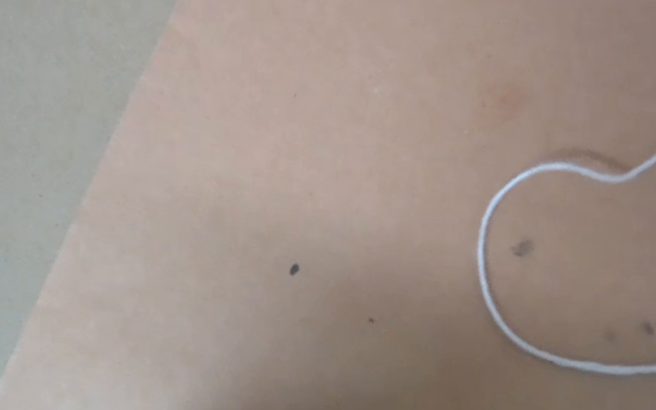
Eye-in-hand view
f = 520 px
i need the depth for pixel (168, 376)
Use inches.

5.0 in.

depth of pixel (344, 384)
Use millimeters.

118 mm.

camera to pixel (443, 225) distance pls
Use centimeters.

12.2 cm.

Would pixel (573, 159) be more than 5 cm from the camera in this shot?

Yes.

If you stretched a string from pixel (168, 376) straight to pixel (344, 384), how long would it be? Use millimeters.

45 mm.

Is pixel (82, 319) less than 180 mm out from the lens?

Yes.

